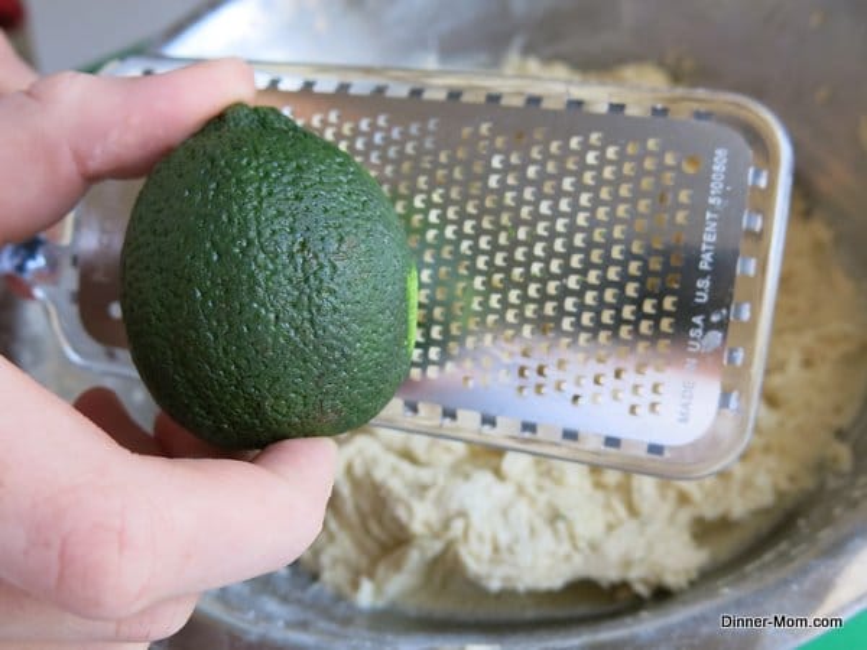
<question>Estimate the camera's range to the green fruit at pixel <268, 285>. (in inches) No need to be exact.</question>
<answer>The camera is 9 inches from the green fruit at pixel <268, 285>.</answer>
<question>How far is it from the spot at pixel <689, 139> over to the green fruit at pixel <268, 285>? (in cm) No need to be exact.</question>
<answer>Roughly 10 centimeters.</answer>
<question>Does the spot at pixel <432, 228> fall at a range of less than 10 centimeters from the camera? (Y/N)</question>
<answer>N</answer>
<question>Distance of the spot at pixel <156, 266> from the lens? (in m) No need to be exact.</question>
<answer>Estimated at 0.23 meters.</answer>
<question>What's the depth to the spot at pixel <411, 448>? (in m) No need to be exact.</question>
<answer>The camera is 0.32 meters from the spot at pixel <411, 448>.</answer>
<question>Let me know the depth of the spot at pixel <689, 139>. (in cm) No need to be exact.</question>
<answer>That's 27 centimeters.</answer>
